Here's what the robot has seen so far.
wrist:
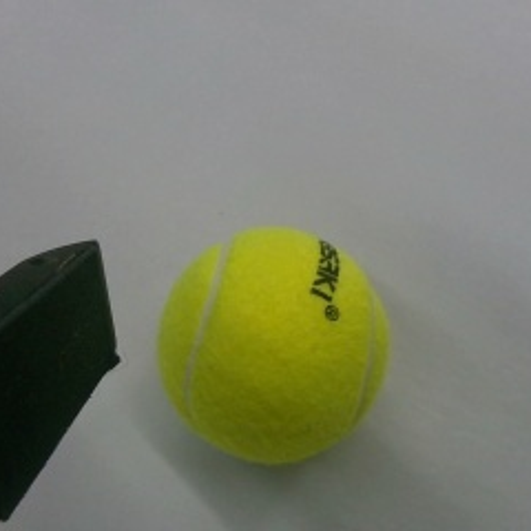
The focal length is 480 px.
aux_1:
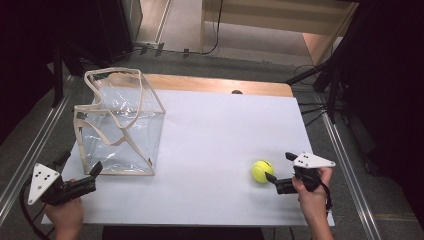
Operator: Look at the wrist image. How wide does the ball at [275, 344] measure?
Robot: 6.1 cm
